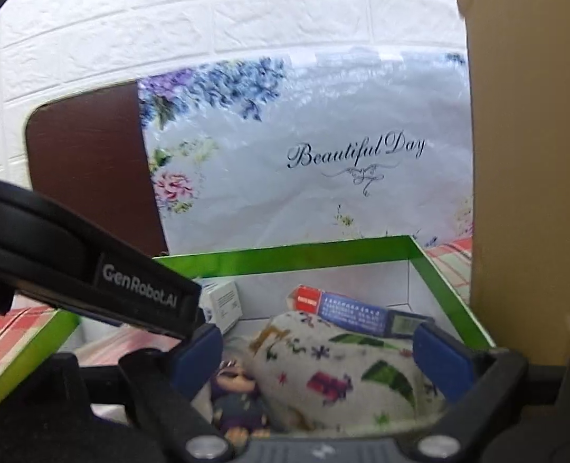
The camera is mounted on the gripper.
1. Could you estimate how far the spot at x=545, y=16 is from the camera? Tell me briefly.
Around 0.115 m.
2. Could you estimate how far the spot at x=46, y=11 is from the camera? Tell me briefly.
Around 0.370 m.
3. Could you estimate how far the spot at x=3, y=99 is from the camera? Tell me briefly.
Around 0.390 m.
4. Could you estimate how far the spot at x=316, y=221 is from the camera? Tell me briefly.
Around 0.452 m.
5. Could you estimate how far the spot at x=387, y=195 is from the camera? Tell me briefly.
Around 0.453 m.
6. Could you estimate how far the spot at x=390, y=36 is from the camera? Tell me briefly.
Around 0.431 m.
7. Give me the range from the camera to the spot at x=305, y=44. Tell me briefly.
Approximately 0.423 m.
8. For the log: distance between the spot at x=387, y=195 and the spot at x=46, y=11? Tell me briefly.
0.492 m or so.
